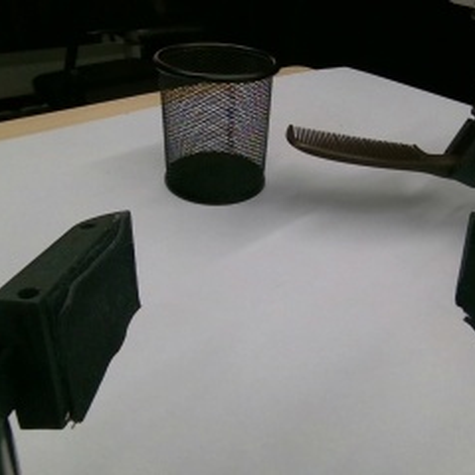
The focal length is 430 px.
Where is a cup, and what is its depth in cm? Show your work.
Location: (202, 169)
Endpoints: (214, 44), (229, 202)
Span in the image = √((229 - 214)² + (202 - 44)²) = 159 px
True span ≈ 12.6 cm
Depth = focal length × true span / span in the image = 430 × 12.6 / 159 = 34.1 cm
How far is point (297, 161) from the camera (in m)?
0.406
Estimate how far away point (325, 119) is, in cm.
50.0
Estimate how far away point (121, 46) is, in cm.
151.3
